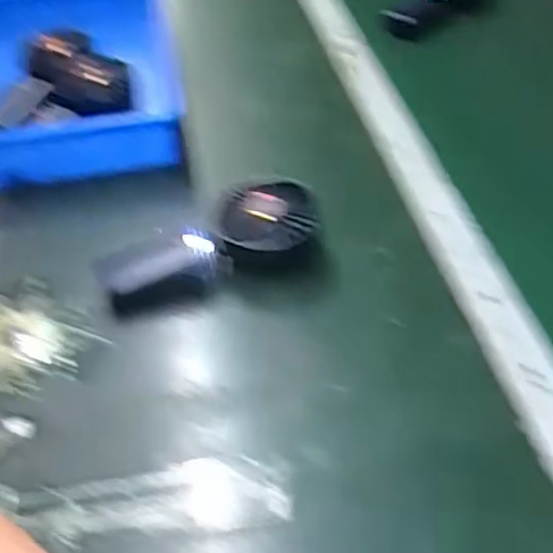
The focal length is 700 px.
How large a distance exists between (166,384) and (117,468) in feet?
0.250

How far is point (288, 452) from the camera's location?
1.493 feet

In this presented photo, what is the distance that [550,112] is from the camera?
1064 mm

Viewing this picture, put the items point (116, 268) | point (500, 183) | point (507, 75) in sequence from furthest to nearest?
point (500, 183) → point (507, 75) → point (116, 268)

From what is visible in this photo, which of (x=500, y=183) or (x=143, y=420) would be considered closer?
(x=143, y=420)

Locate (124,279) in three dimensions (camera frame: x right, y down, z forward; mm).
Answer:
(-120, 3, 548)

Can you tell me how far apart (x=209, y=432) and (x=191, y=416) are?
2.0 cm

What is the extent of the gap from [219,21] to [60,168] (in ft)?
1.918

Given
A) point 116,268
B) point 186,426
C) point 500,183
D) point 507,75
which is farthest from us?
point 500,183

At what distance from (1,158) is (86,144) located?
87mm

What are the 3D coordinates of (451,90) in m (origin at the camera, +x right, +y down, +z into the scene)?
(0.270, -0.288, 1.087)

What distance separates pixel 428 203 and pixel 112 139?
31.1 centimetres

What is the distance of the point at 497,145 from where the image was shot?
3.731ft

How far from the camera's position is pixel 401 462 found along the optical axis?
44.0cm

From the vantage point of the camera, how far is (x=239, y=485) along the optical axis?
0.441 meters

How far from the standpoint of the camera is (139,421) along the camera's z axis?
18.83 inches

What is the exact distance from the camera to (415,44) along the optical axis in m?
1.031

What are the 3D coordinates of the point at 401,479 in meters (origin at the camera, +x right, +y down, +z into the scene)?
(0.078, 0.128, 0.433)

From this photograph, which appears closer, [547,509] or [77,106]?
[547,509]

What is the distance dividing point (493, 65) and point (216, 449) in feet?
2.543

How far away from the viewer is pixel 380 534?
423mm

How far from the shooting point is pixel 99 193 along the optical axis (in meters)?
0.662

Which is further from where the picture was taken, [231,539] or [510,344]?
[510,344]
